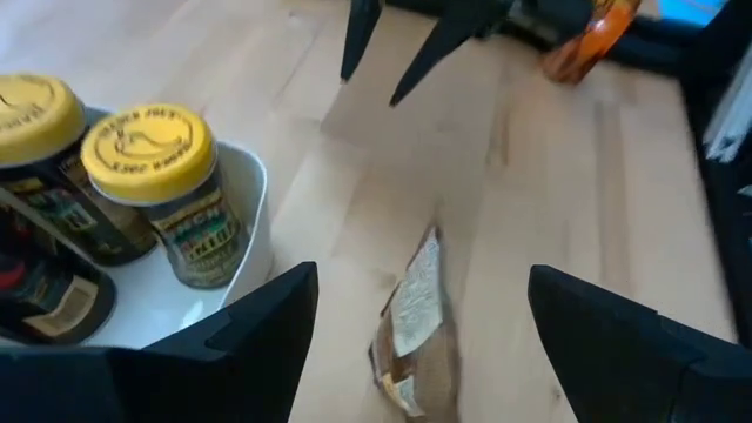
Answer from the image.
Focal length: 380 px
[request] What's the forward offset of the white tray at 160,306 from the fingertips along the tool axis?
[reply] 3.8 inches
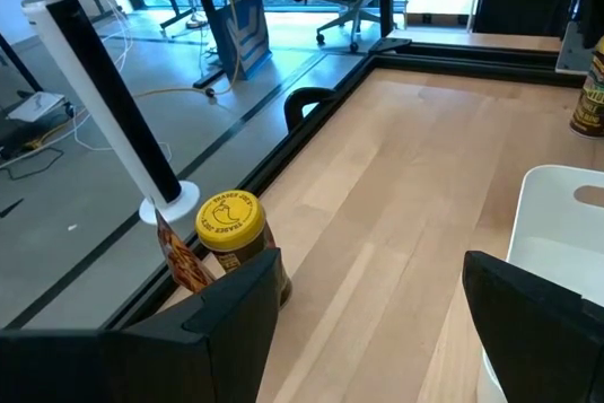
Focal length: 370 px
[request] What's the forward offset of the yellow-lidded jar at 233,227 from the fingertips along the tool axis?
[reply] 5.3 inches
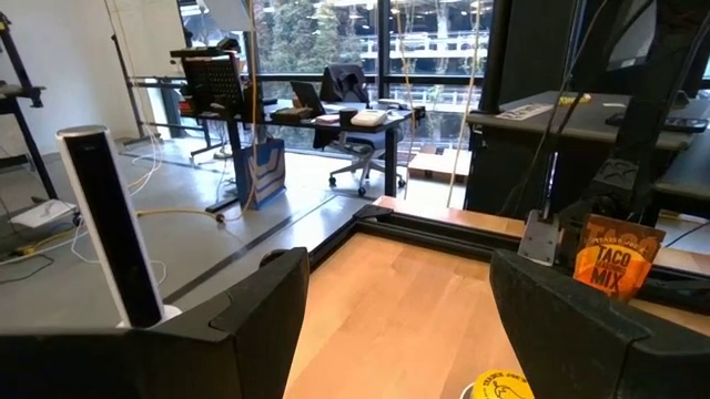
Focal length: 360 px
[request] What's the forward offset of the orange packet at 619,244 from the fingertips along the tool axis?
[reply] 11.5 inches
